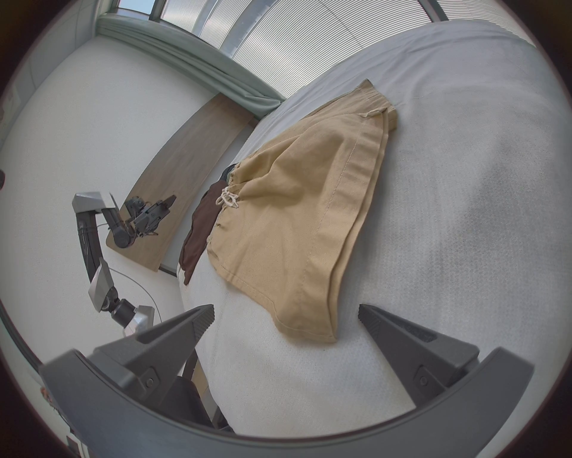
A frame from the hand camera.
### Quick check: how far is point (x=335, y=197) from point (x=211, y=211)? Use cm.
My estimate is 51.9 cm.

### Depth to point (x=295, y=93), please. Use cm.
Roughly 91.6 cm.

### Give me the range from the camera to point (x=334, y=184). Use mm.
It's about 101 mm away.

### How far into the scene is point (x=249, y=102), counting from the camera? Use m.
1.023 m or so.

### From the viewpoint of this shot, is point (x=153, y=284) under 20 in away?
nope

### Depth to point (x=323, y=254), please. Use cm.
Its depth is about 8.6 cm.

